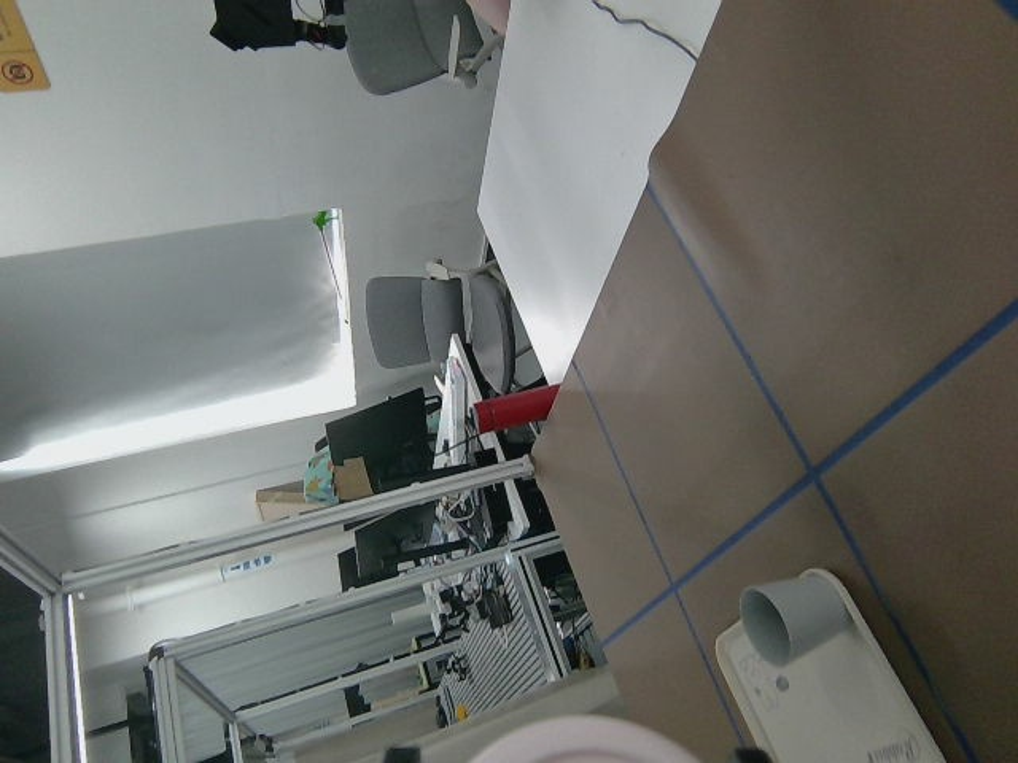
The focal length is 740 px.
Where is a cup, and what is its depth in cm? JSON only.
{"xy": [789, 615], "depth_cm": 71.5}
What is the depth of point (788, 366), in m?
0.726
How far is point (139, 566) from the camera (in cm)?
136.9
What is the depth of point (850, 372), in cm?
65.0
